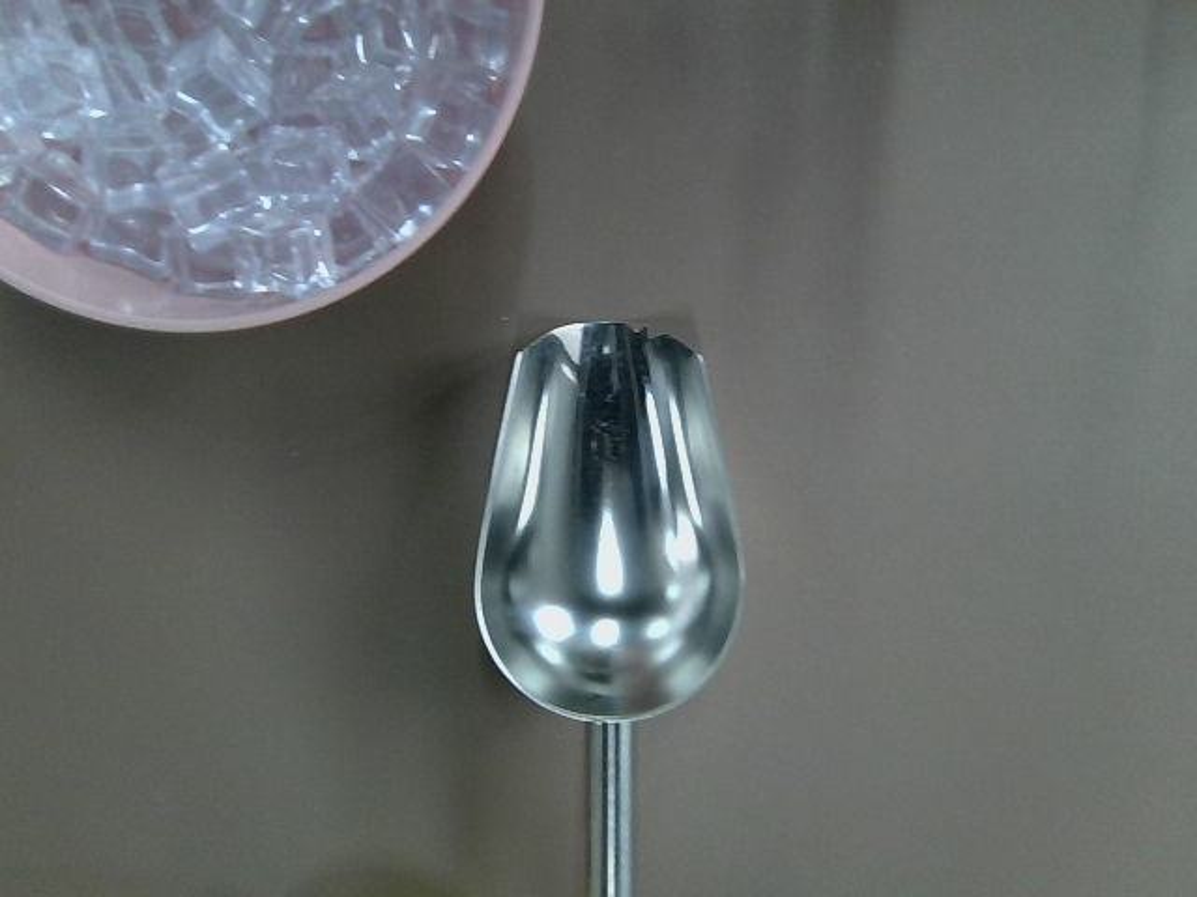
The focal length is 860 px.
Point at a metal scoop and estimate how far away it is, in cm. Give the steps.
Location: (608, 580)
Endpoints: (475, 591), (734, 628)
Size in the image = √((734 − 475)² + (628 − 591)²) = 262 px
Real size ≈ 9.8 cm
Distance from the camera = focal length × real size ÷ size in the image = 860 × 9.8 ÷ 262 = 32.2 cm
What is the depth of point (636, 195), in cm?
32.6
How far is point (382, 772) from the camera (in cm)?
35.4
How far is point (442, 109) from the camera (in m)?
0.273
